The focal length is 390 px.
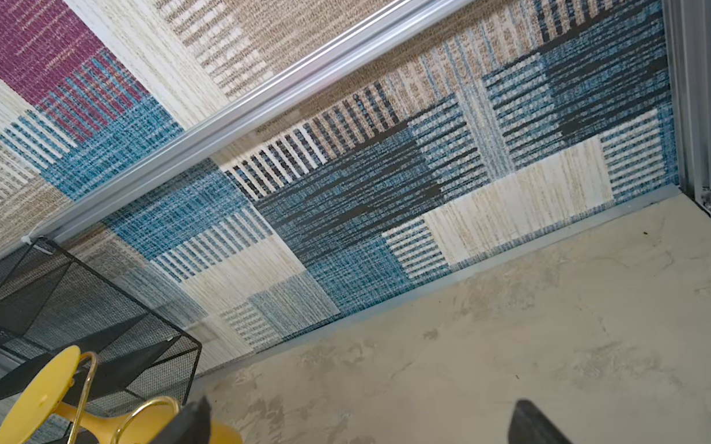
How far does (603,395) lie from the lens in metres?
0.409

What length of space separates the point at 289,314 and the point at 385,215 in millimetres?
267

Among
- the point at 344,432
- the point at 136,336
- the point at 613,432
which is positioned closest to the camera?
the point at 613,432

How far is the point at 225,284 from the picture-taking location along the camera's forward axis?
675mm

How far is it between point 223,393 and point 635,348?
64.0cm

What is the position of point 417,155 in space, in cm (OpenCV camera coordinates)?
(8.5, -8.6, 53.0)

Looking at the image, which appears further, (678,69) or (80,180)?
(80,180)

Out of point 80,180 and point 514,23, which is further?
point 80,180

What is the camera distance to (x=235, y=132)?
1.382ft

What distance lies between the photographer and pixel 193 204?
0.576 m

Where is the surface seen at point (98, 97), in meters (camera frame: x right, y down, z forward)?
(-0.312, -0.142, 0.468)

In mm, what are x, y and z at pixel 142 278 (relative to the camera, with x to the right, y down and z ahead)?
(-362, 88, 666)

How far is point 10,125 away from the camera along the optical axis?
48.5cm

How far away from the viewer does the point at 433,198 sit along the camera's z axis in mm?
570

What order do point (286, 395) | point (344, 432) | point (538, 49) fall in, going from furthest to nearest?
point (286, 395), point (344, 432), point (538, 49)

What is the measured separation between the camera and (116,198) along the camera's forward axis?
1.602ft

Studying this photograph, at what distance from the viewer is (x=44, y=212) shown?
0.575m

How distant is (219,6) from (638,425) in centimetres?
57.8

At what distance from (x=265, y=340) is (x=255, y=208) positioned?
0.287 m

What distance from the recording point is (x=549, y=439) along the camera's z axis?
81 millimetres

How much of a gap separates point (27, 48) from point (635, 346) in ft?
2.412

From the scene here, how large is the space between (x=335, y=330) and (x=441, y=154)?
13.17 inches
